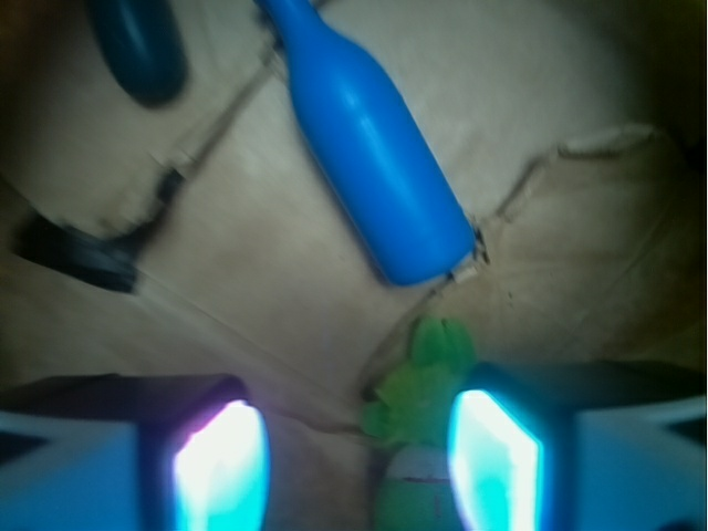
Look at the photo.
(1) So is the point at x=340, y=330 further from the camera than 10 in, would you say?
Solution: no
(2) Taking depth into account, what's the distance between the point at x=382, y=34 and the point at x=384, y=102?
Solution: approximately 1.5 in
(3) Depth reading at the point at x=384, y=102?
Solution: approximately 4.2 in
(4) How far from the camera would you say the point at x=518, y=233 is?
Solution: approximately 5.3 in
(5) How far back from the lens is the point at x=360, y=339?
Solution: approximately 5.8 in
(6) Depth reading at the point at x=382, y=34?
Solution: approximately 5.0 in
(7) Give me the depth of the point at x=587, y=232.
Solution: approximately 5.2 in
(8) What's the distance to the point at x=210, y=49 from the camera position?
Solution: approximately 5.0 in
